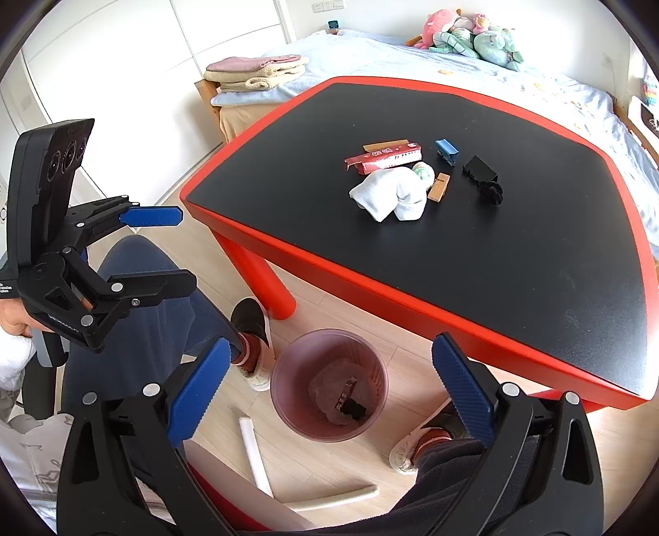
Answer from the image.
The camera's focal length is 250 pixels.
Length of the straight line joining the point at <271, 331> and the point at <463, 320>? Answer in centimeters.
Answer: 61.1 centimeters
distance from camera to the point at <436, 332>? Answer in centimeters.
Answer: 18.5 centimeters
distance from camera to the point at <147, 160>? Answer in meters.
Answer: 1.051 meters
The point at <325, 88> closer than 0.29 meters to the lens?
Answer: no
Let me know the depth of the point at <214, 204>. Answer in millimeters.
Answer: 299 millimeters
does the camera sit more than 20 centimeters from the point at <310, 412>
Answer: yes
